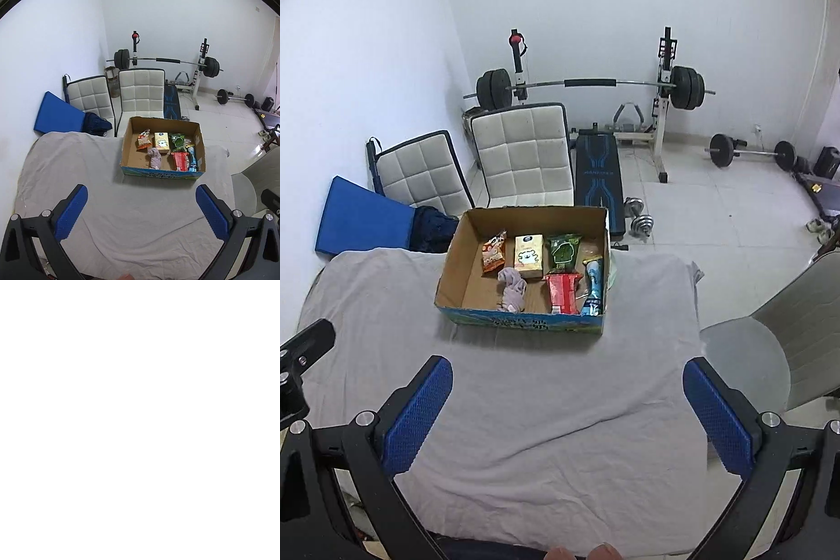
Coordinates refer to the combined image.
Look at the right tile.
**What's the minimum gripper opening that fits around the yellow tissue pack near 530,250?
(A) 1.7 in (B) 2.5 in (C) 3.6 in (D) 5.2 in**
B

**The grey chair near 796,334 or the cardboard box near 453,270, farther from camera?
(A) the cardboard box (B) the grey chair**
B

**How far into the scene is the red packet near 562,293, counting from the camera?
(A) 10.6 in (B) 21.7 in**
B

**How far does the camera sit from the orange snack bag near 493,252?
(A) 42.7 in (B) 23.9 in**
B

